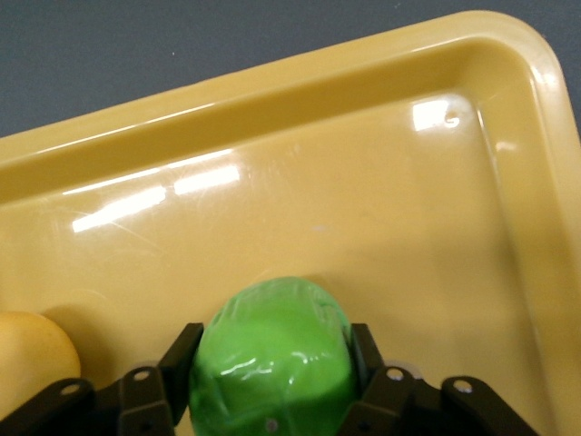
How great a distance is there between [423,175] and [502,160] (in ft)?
0.13

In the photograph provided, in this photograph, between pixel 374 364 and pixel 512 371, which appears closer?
pixel 374 364

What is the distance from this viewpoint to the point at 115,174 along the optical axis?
7.44 inches

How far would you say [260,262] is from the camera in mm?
181

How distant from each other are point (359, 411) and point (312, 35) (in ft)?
0.58

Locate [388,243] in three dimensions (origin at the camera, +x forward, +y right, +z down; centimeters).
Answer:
(17.7, 4.8, 1.2)

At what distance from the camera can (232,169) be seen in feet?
0.61

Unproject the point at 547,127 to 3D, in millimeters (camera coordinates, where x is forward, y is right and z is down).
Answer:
(151, 110, -40)

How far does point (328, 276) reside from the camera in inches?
7.06

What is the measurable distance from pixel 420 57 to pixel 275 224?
104 millimetres

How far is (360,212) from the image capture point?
0.587 feet

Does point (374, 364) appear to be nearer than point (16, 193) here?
Yes

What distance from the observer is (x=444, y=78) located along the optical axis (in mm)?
172

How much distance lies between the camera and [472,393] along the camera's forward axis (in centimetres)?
9.9

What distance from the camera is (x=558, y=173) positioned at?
0.492ft

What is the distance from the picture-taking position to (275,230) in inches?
7.13

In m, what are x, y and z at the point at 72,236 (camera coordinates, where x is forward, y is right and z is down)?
(0.190, -0.120, 0.009)

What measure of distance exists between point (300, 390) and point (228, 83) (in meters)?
0.13

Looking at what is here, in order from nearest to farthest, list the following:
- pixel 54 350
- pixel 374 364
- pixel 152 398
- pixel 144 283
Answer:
pixel 152 398 → pixel 374 364 → pixel 54 350 → pixel 144 283

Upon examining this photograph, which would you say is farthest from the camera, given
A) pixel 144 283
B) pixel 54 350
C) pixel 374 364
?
pixel 144 283

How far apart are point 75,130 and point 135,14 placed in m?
0.08

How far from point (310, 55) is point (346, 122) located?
0.04m

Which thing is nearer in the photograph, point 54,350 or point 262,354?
point 262,354
